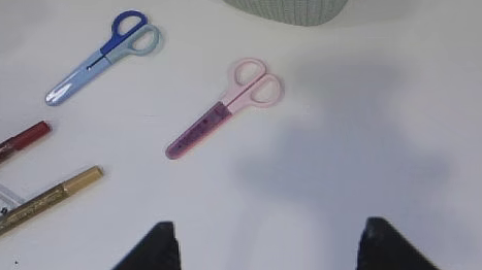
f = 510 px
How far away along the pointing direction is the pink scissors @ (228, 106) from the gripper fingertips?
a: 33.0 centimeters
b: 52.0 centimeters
a: 33.0 centimeters
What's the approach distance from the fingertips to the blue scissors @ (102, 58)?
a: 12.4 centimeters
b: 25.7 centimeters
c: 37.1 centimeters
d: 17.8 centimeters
c: 37.1 centimeters
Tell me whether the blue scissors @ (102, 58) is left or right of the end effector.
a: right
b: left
b: left
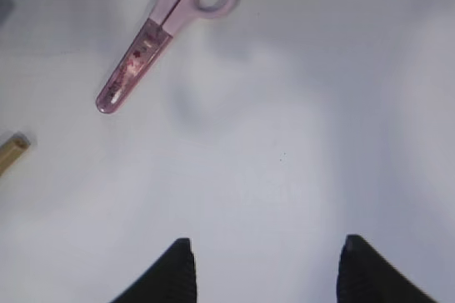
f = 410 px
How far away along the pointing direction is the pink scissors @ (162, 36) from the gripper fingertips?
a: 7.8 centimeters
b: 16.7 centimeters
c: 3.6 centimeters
b: 16.7 centimeters
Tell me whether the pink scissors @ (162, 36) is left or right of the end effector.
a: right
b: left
b: left
